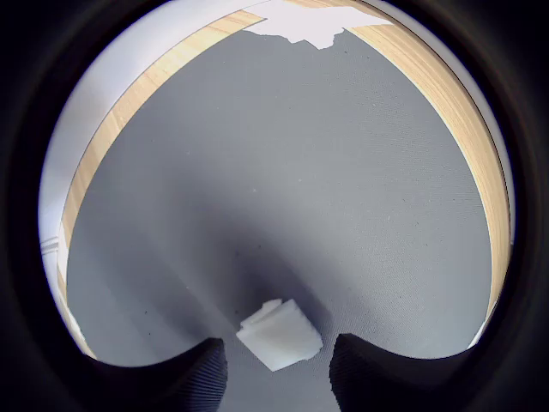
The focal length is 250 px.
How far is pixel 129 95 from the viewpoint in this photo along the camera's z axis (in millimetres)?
88

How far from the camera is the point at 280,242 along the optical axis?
8.7 centimetres

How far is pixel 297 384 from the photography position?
0.09 m

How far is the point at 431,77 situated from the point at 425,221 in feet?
0.31

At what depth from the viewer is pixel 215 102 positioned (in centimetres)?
8.7

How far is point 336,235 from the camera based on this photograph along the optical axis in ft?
0.28

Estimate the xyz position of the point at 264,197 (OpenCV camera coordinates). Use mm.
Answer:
(-4, -5, 87)

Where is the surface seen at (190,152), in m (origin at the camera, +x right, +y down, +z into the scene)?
(-0.034, -0.024, 0.088)

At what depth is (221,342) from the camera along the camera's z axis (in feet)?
0.26

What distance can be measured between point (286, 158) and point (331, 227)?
0.03 metres

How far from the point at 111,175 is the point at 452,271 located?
183 mm

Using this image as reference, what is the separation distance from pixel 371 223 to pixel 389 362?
5.7cm

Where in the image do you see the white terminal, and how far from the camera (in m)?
(280,334), 0.078 m

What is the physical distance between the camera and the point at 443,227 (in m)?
0.09

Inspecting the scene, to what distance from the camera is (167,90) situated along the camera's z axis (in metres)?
0.09
